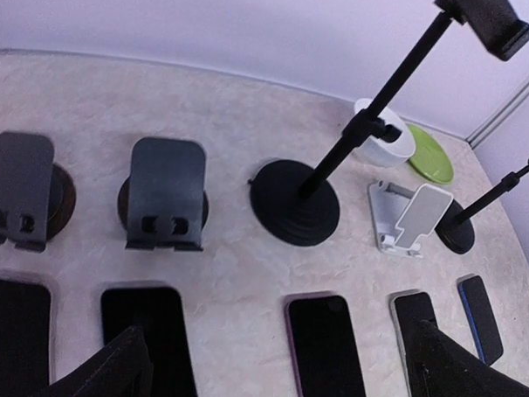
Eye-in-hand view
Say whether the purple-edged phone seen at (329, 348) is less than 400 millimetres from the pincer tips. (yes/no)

yes

